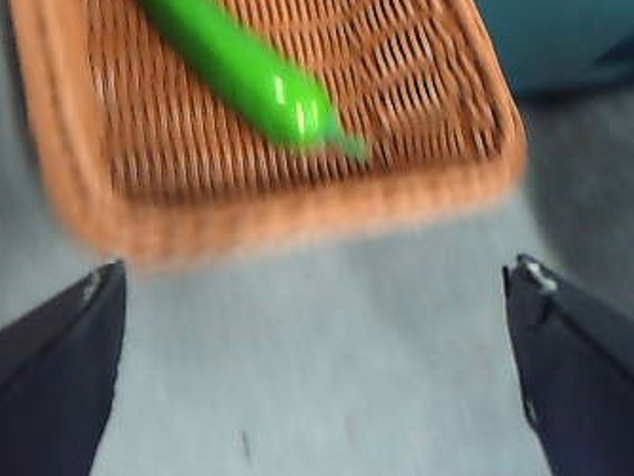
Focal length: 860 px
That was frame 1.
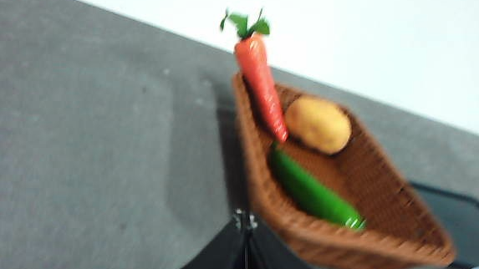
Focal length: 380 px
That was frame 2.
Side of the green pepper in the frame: right.
